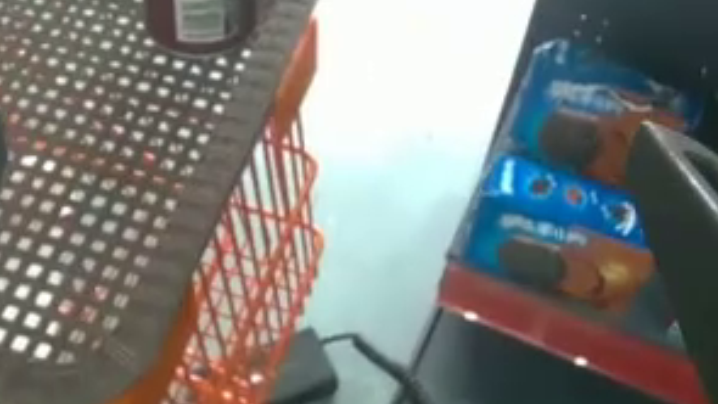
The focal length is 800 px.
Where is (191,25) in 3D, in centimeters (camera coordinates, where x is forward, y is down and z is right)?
(39.2, -8.9, -8.5)

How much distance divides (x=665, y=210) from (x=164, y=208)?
0.872ft

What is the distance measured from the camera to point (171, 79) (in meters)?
0.405

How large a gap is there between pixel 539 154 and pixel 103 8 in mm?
457

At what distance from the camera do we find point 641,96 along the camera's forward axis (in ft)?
2.266

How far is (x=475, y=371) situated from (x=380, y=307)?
0.628ft

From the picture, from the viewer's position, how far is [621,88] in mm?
697

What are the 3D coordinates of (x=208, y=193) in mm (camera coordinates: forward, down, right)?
(283, -3, -55)

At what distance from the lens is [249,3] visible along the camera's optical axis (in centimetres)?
40.3

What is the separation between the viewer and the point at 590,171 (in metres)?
0.744

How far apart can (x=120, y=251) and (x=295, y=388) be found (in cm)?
74.8

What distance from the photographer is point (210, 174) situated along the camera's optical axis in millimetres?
287

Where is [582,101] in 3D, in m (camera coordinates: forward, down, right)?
(0.707, -0.086, 0.187)

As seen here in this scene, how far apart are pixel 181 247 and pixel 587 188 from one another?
41.3 cm

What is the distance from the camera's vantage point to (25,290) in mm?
322

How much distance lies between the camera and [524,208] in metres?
0.613

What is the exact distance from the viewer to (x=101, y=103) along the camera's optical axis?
388 mm
